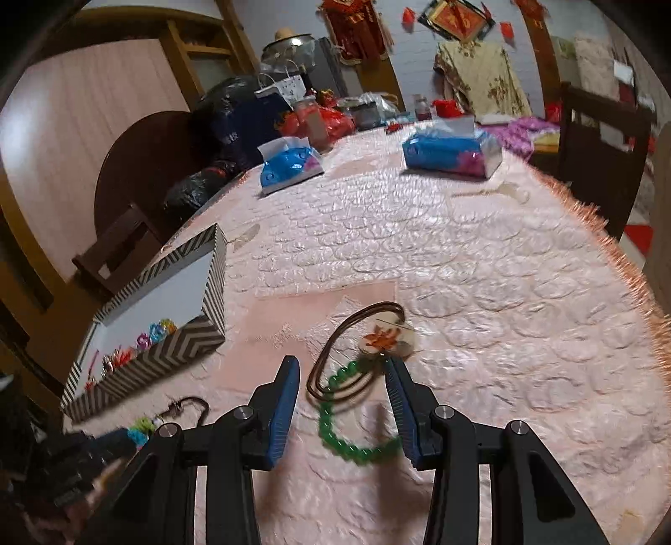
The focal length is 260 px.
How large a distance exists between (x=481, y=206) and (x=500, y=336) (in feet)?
0.554

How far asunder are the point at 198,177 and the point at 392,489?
3.820 ft

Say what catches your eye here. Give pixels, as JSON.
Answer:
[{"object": "green bracelet", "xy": [352, 432]}]

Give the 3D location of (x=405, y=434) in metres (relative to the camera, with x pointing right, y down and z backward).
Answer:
(0.023, 0.047, -0.077)

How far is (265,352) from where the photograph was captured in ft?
0.621

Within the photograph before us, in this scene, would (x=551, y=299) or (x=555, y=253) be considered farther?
(x=555, y=253)

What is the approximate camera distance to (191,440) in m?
0.062

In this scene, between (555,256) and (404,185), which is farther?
(404,185)

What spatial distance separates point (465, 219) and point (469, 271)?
79mm

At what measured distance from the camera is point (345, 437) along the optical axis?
0.126 metres

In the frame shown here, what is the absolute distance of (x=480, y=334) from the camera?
14.2 centimetres

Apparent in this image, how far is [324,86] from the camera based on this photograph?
142.1 cm

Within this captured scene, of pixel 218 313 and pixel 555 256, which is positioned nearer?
pixel 555 256

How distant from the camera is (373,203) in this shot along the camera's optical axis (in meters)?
0.310

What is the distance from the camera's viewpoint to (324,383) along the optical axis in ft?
0.510

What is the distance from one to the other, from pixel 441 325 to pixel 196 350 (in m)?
0.203

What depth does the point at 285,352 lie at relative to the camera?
18.3cm

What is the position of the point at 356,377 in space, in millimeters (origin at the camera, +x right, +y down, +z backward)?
(11, 48, -151)
